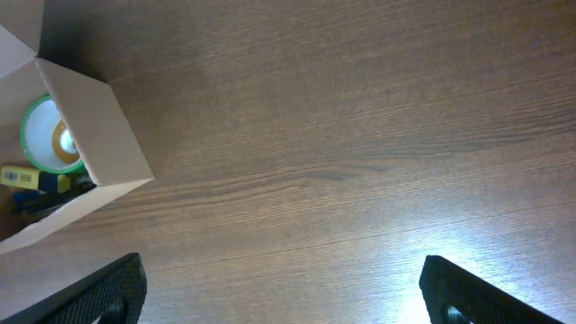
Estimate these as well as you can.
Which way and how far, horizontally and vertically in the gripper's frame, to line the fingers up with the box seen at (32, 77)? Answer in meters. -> 0.262 m left, then 0.025 m up.
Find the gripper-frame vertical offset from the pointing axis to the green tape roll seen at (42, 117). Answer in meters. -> 0.023 m down.
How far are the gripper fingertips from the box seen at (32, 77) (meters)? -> 0.352 m.
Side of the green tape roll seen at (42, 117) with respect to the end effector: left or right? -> Left.
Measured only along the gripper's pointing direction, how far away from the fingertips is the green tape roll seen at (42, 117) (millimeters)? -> 256 mm.
